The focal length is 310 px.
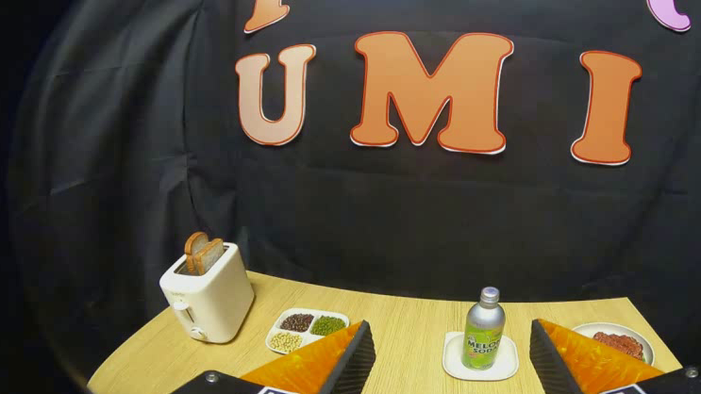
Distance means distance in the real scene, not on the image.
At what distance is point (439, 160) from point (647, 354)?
2.100ft

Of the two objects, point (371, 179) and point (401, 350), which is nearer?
point (401, 350)

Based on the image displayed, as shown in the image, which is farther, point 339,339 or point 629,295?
point 629,295

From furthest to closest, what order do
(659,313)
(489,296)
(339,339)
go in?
(659,313) → (489,296) → (339,339)

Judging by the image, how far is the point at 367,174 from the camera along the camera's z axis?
0.73 meters

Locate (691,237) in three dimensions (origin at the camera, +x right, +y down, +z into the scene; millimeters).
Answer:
(857, 125, 422)

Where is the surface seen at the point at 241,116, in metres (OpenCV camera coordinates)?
(-0.335, -0.258, 0.840)

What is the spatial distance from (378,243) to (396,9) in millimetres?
651

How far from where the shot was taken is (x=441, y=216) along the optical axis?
2.273 feet

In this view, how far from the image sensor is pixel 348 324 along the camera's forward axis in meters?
0.59

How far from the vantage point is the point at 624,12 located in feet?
1.18

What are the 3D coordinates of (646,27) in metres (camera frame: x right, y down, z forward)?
(0.606, -0.471, 0.343)

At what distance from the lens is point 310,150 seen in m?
0.77

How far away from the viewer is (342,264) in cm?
85.6

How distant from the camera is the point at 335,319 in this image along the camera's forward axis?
1.986 ft

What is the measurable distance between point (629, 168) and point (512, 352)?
1.753 ft

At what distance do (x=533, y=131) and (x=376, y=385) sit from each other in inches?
25.28

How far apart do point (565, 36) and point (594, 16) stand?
0.345 feet

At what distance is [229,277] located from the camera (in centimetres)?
59.9

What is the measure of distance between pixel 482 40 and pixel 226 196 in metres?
0.90

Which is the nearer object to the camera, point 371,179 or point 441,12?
point 441,12

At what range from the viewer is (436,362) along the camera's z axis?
0.46 metres

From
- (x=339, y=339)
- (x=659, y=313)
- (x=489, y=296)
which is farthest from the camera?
(x=659, y=313)
